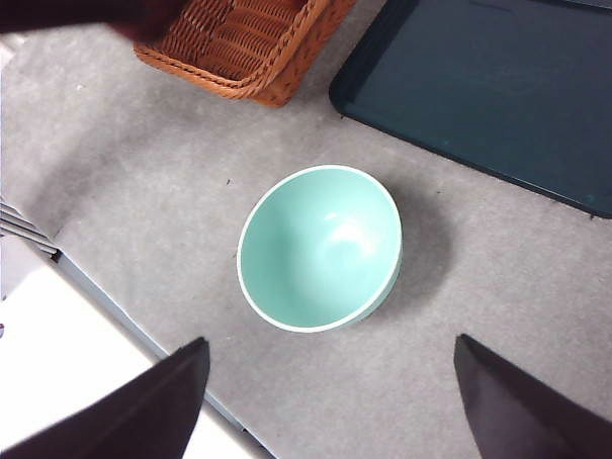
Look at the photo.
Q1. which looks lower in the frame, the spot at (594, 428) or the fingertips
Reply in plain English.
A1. In the frame, the spot at (594, 428) appears lower than the fingertips.

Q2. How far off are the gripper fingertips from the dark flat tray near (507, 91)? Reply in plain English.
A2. Roughly 0.301 metres.

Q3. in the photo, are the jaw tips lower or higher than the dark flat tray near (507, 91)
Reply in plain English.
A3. The jaw tips are lower in the photo.

